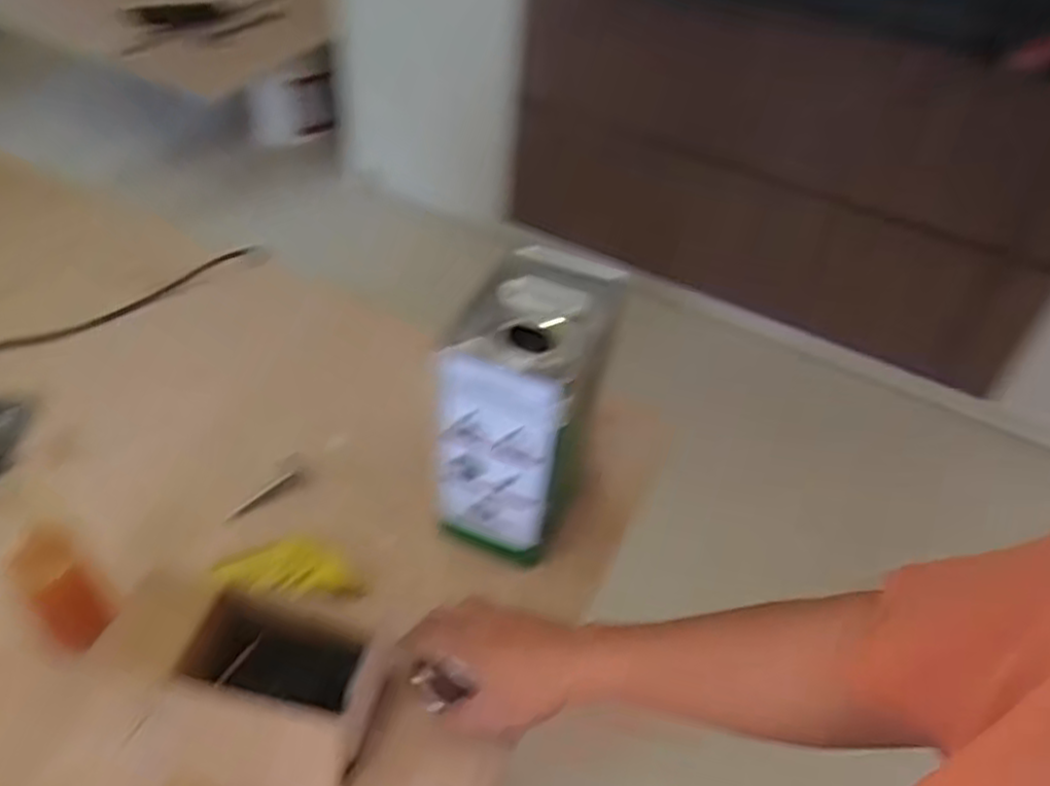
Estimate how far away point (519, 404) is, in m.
0.622
